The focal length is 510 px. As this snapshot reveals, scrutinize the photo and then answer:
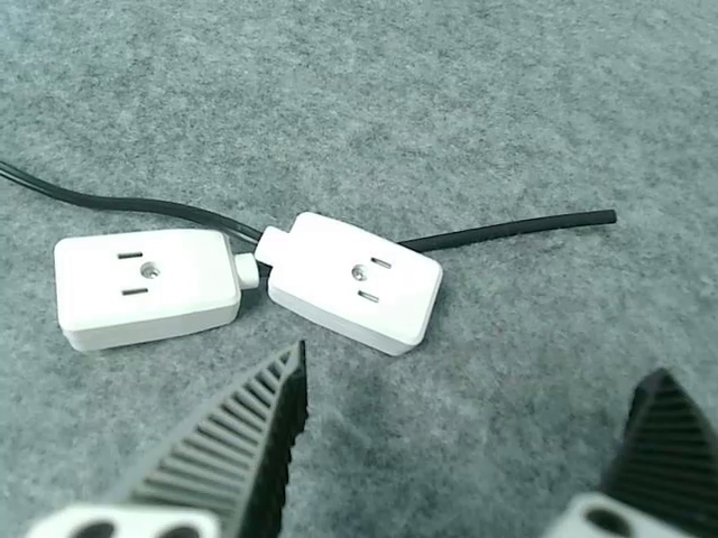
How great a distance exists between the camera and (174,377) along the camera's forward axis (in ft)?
0.471

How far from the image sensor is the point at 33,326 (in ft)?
0.481

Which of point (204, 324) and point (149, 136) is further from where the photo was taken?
point (149, 136)

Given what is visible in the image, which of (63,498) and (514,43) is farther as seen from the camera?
(514,43)

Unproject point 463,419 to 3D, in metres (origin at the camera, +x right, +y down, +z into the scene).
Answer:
(0.031, 0.043, 0.145)

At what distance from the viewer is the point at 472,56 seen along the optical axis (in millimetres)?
195

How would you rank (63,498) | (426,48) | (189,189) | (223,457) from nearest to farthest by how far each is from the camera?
1. (223,457)
2. (63,498)
3. (189,189)
4. (426,48)

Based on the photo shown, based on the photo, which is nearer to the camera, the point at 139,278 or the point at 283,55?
the point at 139,278

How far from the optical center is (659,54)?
19.9 cm

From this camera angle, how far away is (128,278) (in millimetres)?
132

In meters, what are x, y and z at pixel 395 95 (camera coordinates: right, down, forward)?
(0.014, -0.065, 0.186)

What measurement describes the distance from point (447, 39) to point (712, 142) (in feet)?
0.345

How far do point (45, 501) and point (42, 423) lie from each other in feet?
0.066

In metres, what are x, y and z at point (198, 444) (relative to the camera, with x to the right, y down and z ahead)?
(-0.029, 0.032, 0.094)

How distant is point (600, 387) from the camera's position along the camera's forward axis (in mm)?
151

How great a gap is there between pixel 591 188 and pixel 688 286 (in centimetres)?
4.4

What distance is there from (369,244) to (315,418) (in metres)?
0.051

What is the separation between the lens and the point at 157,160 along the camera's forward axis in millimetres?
169

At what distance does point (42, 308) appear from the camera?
0.149 meters

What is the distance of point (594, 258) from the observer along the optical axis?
6.53 inches

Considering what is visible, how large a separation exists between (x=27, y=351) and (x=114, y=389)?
1.10 inches

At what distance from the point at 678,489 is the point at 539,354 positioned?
0.070m

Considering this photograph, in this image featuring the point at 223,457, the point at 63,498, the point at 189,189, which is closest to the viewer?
the point at 223,457
